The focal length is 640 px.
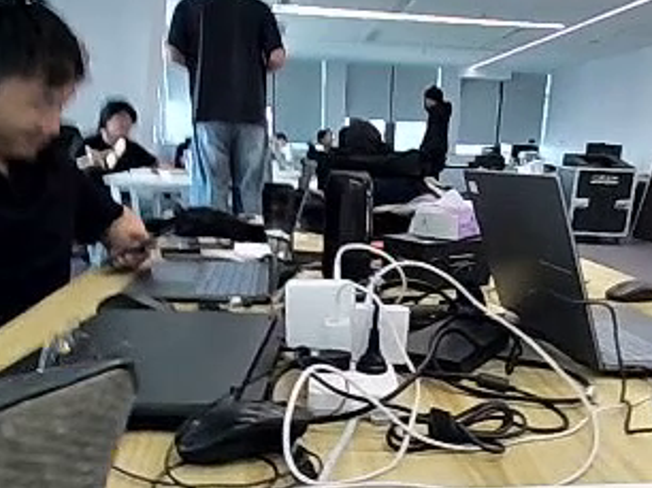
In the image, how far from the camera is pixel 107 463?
0.091 metres

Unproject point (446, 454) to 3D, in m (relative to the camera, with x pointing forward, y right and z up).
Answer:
(0.561, 0.109, -0.191)

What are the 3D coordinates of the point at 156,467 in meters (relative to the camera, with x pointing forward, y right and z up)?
(0.536, -0.143, -0.187)

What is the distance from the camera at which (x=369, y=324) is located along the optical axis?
0.708 meters

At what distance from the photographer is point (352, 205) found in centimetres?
118.5

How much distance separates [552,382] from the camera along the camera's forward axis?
0.748 m

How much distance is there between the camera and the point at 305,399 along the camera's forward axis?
25.60 inches

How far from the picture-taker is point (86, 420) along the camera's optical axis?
8.4 cm

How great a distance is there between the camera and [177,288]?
1.174 meters

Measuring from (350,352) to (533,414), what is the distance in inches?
8.35

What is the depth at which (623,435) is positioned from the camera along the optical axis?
1.972 feet

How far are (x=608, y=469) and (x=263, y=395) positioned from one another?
343 mm

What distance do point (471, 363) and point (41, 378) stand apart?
2.411 feet

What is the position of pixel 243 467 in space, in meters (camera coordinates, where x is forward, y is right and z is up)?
(0.530, -0.071, -0.188)

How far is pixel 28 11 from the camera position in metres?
1.107
